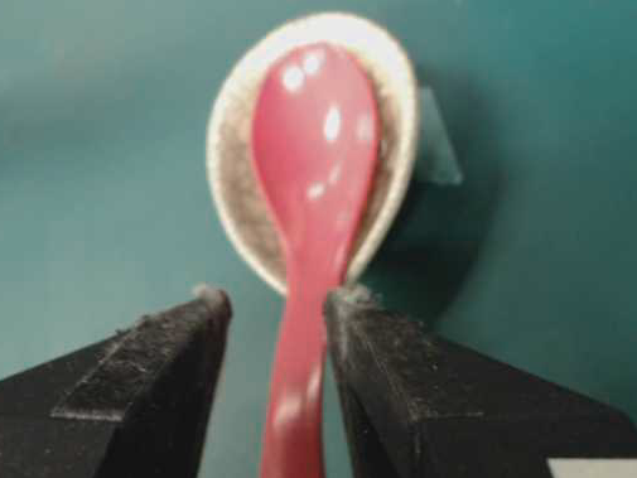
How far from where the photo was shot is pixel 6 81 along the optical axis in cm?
34.2

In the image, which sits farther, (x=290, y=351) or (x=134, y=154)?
(x=134, y=154)

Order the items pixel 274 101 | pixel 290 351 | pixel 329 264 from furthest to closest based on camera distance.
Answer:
1. pixel 274 101
2. pixel 329 264
3. pixel 290 351

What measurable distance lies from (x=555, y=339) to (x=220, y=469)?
9.6 cm

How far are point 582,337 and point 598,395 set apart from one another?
0.015 m

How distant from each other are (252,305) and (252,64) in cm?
7.3

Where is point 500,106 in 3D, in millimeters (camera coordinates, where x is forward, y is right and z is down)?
(241, 52, -38)

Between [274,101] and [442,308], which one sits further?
[274,101]

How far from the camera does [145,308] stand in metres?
0.260

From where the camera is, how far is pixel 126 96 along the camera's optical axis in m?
0.308

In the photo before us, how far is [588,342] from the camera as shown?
201 mm

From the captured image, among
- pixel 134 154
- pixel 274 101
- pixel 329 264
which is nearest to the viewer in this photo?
pixel 329 264

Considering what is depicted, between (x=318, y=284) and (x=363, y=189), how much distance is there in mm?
34

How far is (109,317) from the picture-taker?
26.4 centimetres

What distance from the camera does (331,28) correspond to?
244 mm

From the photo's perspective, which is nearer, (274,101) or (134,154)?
(274,101)

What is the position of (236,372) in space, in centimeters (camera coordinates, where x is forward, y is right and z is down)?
(23.6, -2.4, 3.9)

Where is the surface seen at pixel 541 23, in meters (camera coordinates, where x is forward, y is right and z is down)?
(0.248, 0.066, -0.064)

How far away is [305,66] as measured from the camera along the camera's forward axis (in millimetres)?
247

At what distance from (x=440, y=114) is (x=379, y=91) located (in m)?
0.024

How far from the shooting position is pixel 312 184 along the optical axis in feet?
0.764

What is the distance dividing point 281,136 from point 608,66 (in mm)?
93

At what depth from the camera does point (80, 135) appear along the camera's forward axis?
0.309m
